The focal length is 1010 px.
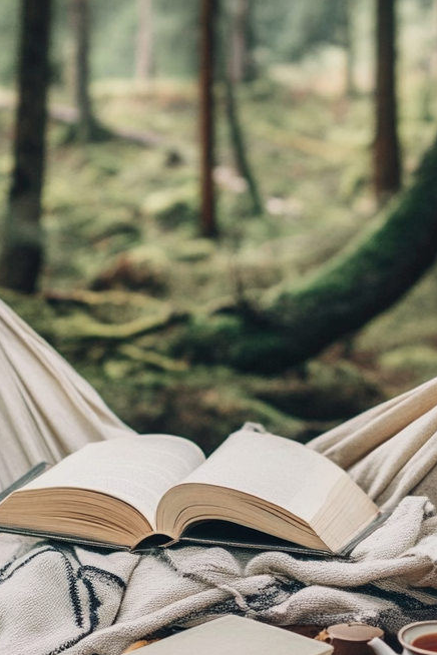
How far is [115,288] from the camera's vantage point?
7.86 m

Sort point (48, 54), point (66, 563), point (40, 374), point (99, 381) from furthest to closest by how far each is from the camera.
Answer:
point (48, 54) > point (99, 381) > point (40, 374) > point (66, 563)

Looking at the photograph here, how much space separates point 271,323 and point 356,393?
709 millimetres

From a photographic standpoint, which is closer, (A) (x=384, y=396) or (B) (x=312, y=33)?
(A) (x=384, y=396)

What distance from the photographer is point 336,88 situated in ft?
55.7

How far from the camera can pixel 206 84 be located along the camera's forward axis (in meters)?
8.99

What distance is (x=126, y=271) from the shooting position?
7.99 m

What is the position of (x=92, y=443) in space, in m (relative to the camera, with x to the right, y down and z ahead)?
(-0.35, 0.32, 2.86)

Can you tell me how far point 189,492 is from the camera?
225cm

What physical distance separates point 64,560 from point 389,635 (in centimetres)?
70

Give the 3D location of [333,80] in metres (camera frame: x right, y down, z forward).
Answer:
(2.00, -4.31, 17.24)

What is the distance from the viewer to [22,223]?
600cm

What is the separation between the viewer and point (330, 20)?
63.8 feet

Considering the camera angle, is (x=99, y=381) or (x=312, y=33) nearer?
(x=99, y=381)

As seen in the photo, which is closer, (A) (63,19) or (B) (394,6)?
(B) (394,6)

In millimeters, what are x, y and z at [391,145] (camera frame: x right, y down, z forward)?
(1498, -1575, 8572)

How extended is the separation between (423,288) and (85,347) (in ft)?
11.2

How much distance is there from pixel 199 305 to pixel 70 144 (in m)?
6.32

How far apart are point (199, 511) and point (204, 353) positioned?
3087 millimetres

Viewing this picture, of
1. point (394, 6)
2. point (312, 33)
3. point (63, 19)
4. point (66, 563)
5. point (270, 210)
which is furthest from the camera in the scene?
point (312, 33)

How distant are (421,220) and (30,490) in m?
2.76

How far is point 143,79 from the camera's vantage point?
1699 cm

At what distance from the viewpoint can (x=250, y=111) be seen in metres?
15.3
